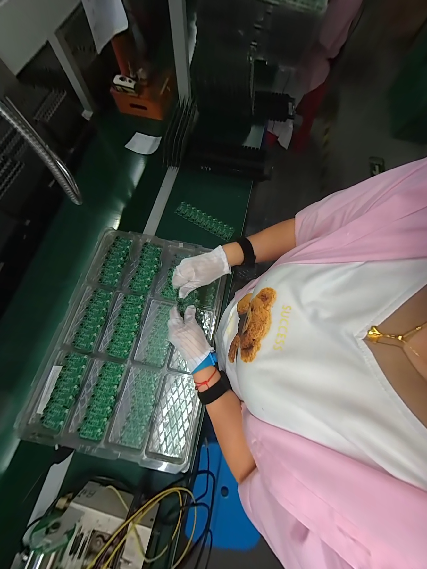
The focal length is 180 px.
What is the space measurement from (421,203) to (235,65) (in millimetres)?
1438

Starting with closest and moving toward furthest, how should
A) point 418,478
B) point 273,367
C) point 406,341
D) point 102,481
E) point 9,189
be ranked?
point 418,478 → point 406,341 → point 273,367 → point 102,481 → point 9,189

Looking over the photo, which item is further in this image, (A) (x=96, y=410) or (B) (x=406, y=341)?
(A) (x=96, y=410)

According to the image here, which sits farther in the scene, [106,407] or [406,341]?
[106,407]

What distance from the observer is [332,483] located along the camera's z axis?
0.434 ft

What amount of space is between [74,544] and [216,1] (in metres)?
1.853

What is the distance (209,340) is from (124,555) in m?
0.432

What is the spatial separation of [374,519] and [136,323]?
0.496 metres

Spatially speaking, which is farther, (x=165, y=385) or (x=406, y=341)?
(x=165, y=385)

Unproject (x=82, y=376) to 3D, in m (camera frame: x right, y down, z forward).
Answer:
(-0.330, 0.232, 0.460)

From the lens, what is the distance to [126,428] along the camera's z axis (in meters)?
0.441

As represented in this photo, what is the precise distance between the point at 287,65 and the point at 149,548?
1.999m

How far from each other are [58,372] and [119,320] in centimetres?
18.5

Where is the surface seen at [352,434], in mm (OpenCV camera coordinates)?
(100, 108, 132)

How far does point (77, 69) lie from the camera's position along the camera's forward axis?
703mm

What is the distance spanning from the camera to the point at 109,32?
32.0 cm

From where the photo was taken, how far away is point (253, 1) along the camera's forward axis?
80.7cm

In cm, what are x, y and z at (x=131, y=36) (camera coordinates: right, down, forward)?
(-30.3, -92.2, 67.9)

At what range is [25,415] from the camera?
1.426 ft

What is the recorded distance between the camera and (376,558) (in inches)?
4.30

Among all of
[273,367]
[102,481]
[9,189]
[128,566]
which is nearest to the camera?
[273,367]

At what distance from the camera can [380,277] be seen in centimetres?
16.4

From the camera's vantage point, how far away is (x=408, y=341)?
0.443 ft
